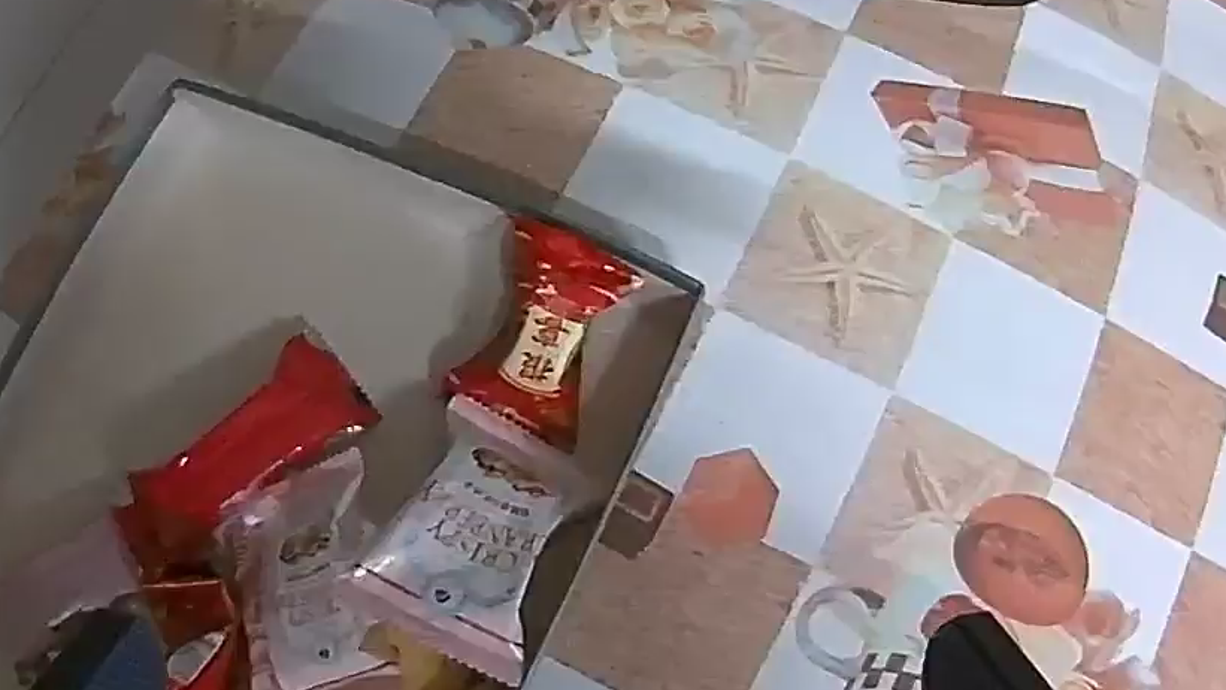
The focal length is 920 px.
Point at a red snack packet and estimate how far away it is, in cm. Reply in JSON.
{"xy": [571, 280], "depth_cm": 26.5}
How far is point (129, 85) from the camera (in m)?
0.320
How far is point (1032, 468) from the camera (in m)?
0.255
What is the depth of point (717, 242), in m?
0.283
